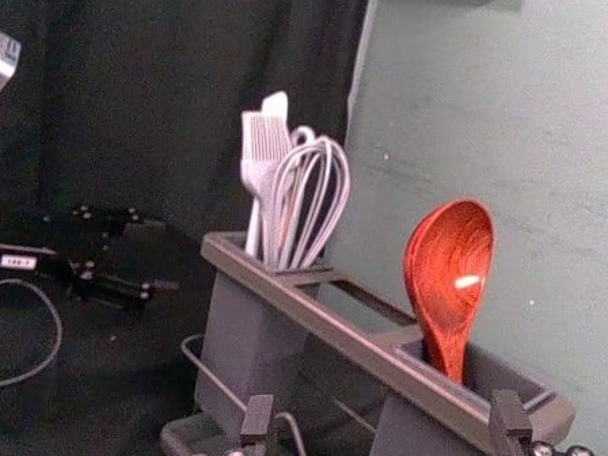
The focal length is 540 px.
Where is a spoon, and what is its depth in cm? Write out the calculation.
Location: (448, 253)
Edge pixels: (426, 345), (462, 199)
Apparent span = sqrt((462 - 426)^2 + (345 - 199)^2) = 150 px
Actual span ≈ 7.5 cm
Distance = focal length * actual span / apparent span = 540 * 7.5 / 150 = 27.0 cm
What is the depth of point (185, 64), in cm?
84.3
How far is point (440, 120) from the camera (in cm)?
88.8
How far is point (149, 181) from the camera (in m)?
0.88
